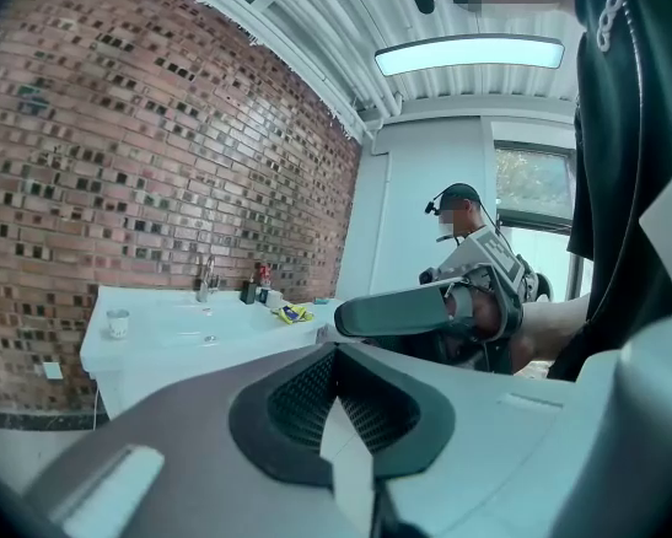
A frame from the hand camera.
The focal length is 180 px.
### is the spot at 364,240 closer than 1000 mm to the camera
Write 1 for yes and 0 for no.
0

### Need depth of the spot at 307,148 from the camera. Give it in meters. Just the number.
1.310

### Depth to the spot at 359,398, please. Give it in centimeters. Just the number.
8.5

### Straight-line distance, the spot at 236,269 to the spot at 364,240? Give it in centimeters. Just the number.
129.2

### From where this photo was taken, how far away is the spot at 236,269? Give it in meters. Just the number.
1.068

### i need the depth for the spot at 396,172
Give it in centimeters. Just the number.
174.7

